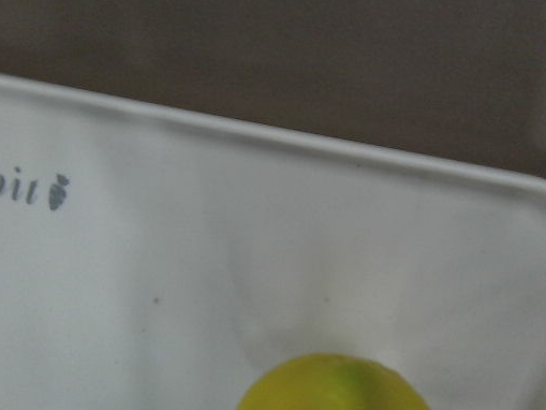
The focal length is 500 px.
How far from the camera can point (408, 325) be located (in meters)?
0.180

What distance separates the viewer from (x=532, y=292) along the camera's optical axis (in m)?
0.164

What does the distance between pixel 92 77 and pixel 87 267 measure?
79mm

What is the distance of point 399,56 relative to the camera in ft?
0.485

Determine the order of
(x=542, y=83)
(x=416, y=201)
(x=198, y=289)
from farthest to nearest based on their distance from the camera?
(x=198, y=289) → (x=416, y=201) → (x=542, y=83)

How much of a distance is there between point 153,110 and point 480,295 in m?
0.127

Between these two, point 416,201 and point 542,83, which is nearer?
point 542,83

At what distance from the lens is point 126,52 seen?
0.169 m

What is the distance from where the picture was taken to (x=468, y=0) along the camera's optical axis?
0.452 ft

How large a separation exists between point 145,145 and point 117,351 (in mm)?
99

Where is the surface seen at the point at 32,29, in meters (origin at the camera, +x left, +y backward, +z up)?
(0.084, -0.175, 0.061)

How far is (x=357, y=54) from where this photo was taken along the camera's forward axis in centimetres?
15.1

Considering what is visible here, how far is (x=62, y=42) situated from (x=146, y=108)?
4.1 centimetres

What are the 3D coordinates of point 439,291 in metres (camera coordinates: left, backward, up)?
(-0.058, -0.172, -0.030)

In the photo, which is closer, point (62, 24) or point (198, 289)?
point (62, 24)

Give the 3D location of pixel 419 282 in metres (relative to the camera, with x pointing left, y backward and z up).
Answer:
(-0.052, -0.173, -0.027)

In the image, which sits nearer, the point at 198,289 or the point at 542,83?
the point at 542,83

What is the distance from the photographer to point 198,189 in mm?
181

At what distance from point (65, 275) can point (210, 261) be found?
0.068 metres

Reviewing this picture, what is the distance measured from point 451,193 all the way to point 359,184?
0.029m

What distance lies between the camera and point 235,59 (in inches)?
6.33

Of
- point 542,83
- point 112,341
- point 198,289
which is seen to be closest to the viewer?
point 542,83

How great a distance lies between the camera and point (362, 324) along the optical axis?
0.185m
